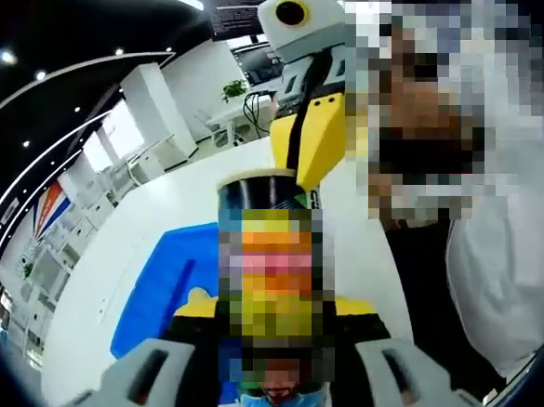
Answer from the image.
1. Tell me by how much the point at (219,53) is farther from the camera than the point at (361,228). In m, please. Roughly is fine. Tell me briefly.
Looks like 3.1 metres.
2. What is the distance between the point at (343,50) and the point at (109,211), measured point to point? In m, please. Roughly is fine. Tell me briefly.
approx 2.6 metres
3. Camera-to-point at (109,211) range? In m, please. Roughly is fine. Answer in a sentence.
Its depth is about 1.8 metres.
